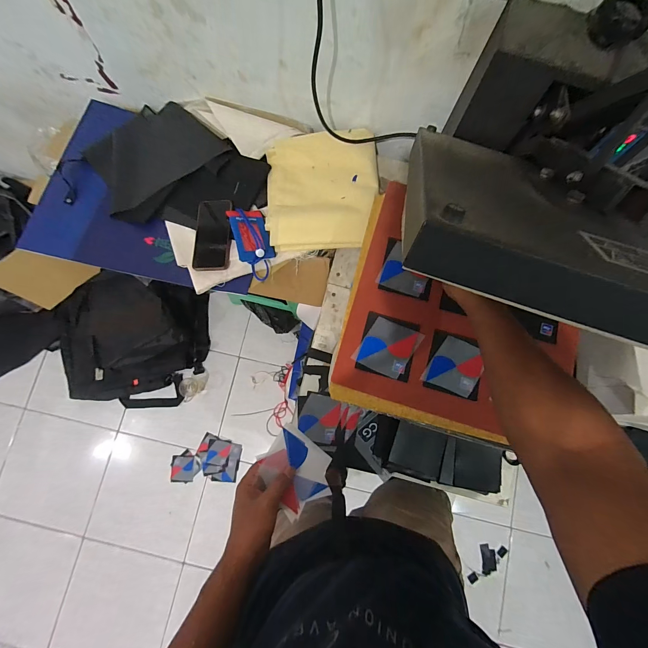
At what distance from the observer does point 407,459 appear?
589mm

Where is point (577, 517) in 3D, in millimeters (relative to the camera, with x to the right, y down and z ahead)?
(186, 142, 218)

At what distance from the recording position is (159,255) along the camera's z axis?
66.9cm

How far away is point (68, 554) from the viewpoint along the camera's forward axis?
1.15 metres

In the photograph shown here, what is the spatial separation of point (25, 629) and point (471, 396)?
175.3 cm

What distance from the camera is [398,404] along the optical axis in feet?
1.59

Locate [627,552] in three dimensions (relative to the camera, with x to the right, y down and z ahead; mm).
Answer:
(191, 144, 187)

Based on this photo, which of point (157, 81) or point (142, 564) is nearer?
point (157, 81)

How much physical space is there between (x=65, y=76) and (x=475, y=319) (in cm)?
105.5

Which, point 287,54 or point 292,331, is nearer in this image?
point 287,54

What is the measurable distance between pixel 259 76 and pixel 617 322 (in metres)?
0.74

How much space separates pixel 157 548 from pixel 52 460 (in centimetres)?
57.3

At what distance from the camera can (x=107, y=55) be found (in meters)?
0.64

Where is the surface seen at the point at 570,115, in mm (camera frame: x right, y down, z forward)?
(316, -266, 379)

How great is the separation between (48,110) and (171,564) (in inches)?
63.95

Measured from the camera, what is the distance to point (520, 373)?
0.32 m

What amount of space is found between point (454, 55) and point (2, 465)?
77.59 inches

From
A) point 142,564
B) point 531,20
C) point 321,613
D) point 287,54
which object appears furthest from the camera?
point 142,564

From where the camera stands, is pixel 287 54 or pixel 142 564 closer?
pixel 287 54

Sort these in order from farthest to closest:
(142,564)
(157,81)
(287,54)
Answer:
(142,564) → (157,81) → (287,54)

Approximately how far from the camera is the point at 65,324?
117.7 cm

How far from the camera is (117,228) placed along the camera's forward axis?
68.4 centimetres

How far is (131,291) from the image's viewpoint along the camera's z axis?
1.15 meters
